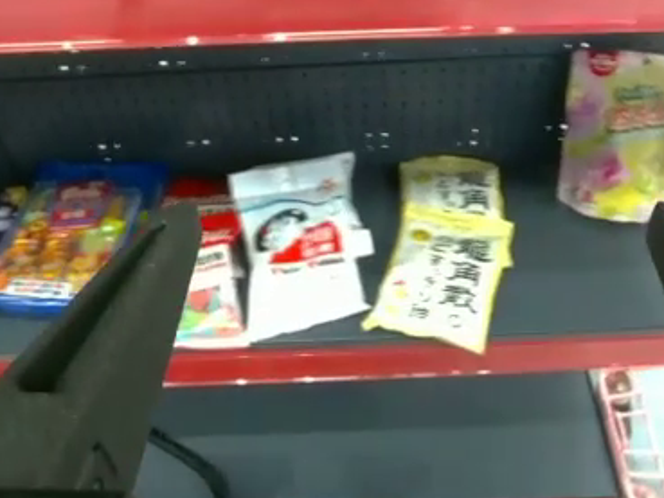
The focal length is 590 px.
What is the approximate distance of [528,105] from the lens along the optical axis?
0.769m

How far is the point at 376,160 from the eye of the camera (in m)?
0.849

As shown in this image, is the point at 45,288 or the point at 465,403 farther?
the point at 465,403

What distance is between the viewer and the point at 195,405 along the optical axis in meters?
1.081

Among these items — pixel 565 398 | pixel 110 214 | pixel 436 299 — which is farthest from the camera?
pixel 565 398

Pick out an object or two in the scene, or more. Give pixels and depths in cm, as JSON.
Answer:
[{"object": "pale green pouch", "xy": [634, 130], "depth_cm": 69.1}]

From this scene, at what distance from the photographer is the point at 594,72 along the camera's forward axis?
67.8 cm

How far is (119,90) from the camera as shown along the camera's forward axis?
2.564ft

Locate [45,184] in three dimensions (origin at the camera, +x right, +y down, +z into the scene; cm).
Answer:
(-38.0, -8.7, 82.8)

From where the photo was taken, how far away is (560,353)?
2.179ft

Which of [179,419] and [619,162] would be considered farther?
[179,419]

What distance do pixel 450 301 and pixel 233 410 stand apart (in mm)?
556

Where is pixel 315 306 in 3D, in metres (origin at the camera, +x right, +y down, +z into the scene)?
(-0.016, 0.066, 0.680)

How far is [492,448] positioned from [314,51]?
0.691 metres

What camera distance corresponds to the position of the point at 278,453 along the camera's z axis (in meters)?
1.014

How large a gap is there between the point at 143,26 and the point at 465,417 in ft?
2.795

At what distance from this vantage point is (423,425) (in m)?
1.018

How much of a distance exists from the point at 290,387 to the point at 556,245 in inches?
22.08
